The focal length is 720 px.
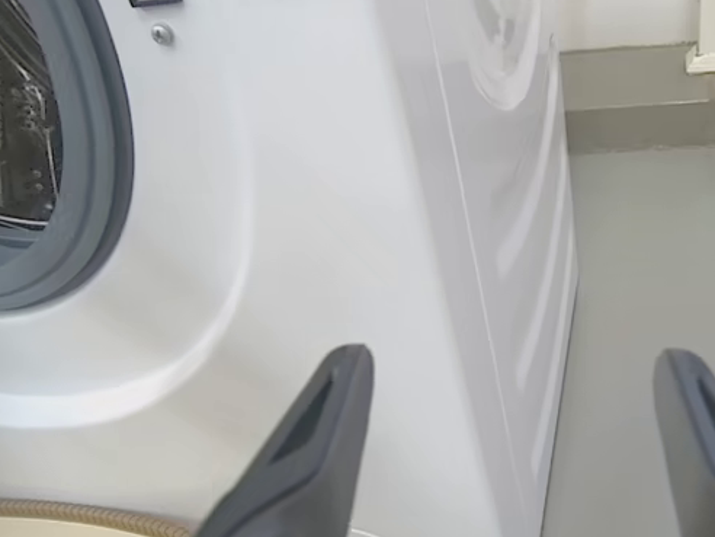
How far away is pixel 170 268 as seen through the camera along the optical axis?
391mm

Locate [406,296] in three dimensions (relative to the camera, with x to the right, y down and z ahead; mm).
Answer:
(24, 13, 326)

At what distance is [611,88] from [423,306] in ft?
2.600

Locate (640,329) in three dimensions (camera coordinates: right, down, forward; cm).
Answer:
(29.1, 6.5, 69.4)

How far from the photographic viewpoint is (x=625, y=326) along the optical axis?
0.703m

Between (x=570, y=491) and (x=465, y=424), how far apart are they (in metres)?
0.261

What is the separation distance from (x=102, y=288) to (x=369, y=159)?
0.202 m

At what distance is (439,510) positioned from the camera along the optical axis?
1.371 ft

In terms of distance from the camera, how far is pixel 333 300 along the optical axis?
1.119 feet

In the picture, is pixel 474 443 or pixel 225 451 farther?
pixel 225 451

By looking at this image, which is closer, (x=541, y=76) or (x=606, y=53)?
(x=541, y=76)

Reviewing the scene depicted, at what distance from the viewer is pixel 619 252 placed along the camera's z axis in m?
0.805

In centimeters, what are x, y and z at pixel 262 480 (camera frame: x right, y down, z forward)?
(-1.0, 2.3, 8.1)

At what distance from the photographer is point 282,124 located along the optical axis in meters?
0.291

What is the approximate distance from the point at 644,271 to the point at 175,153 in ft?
1.936

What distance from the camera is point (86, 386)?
47.6 centimetres

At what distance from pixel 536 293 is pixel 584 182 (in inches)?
19.06

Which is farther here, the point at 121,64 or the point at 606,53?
the point at 606,53

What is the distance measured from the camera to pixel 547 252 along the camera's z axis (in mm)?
557

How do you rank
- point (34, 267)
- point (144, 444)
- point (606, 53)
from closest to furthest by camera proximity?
point (34, 267)
point (144, 444)
point (606, 53)

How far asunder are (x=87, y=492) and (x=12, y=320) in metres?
0.137

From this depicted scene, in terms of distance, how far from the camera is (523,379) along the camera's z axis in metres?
0.477

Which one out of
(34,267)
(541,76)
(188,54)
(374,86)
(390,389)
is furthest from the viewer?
(541,76)
